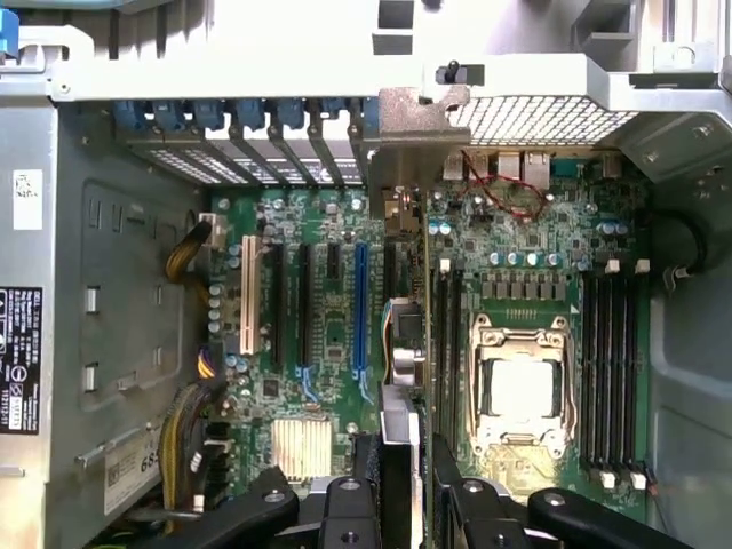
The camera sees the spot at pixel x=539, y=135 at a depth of 10.7 in.
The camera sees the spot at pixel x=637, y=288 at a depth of 12.5 in.
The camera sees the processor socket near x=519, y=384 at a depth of 12.5 in.
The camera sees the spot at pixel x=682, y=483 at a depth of 11.1 in.
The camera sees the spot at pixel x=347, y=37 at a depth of 13.8 in.
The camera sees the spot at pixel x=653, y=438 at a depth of 12.3 in.
